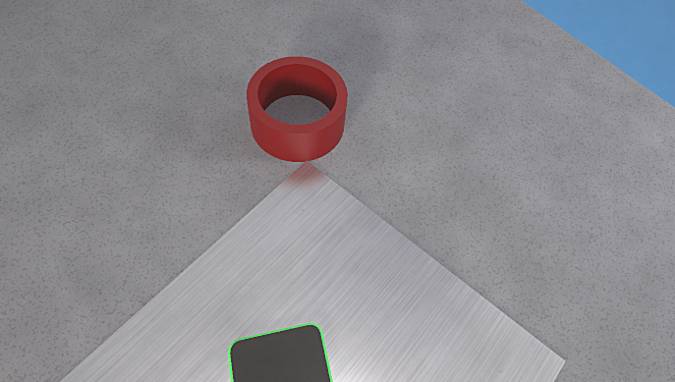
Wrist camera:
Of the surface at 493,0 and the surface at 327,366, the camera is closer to the surface at 327,366.
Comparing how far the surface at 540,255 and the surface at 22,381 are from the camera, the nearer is the surface at 22,381.
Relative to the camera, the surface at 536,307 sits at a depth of forty-six centimetres.
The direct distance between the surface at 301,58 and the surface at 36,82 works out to twenty-seven centimetres.
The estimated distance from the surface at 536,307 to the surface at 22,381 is forty-two centimetres.
